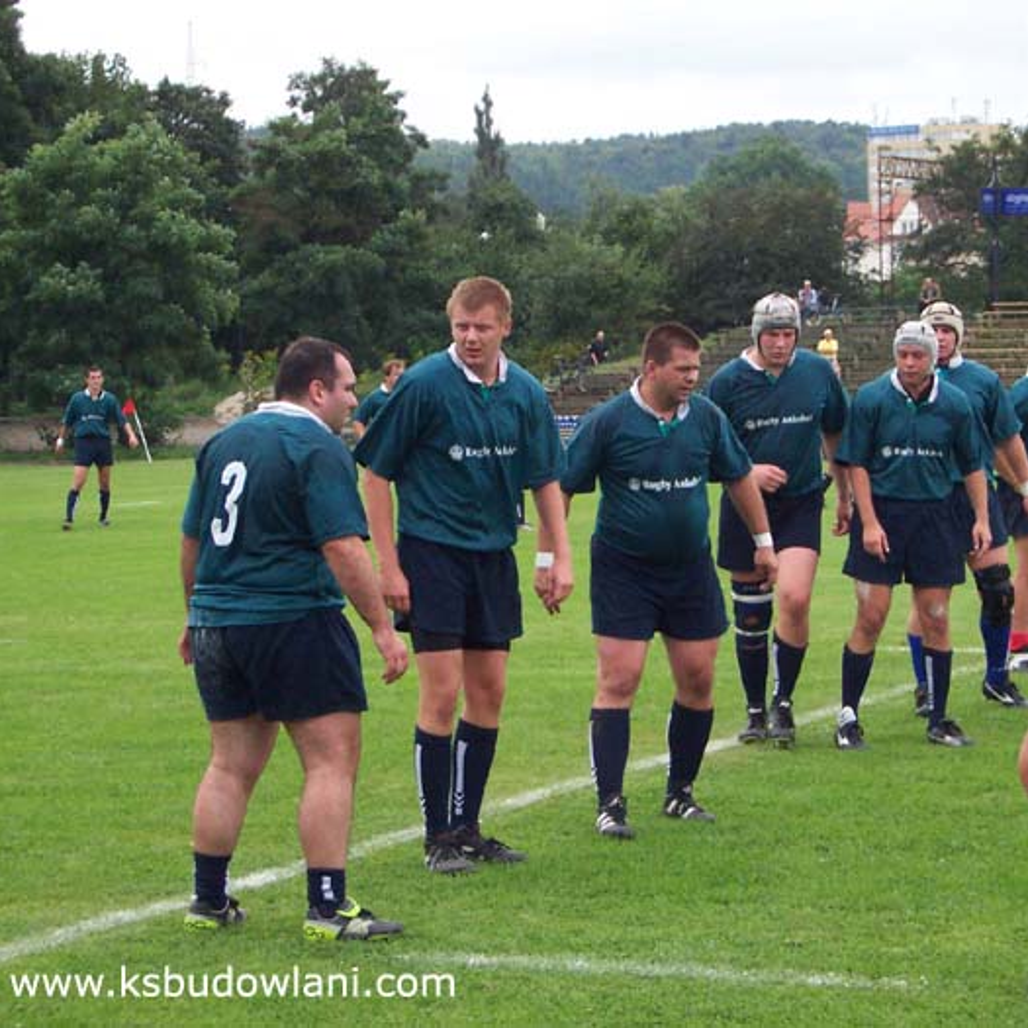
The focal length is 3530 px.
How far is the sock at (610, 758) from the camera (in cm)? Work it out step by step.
Opposite edges: (605, 708), (605, 806)
Real span ≈ 33.5 cm
Span in pixels = 806 - 708 = 98 px
Distance = focal length × real span / span in pixels = 3530 × 33.5 / 98 = 1206.7 cm
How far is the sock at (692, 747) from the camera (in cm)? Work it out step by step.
Opposite edges: (691, 707), (677, 792)
Real span ≈ 29.7 cm
Span in pixels = √((691 - 677)² + (792 - 707)²) = 86 px
Distance = focal length × real span / span in pixels = 3530 × 29.7 / 86 = 1219.1 cm
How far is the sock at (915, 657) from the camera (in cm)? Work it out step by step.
Opposite edges: (913, 634), (922, 688)
Real span ≈ 25.7 cm
Span in pixels = √((922 - 913)² + (688 - 634)²) = 55 px
Distance = focal length × real span / span in pixels = 3530 × 25.7 / 55 = 1649.5 cm
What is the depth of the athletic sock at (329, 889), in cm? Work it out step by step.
Opposite edges: (326, 868), (326, 917)
Real span ≈ 13.8 cm
Span in pixels = 917 - 868 = 49 px
Distance = focal length × real span / span in pixels = 3530 × 13.8 / 49 = 994.2 cm
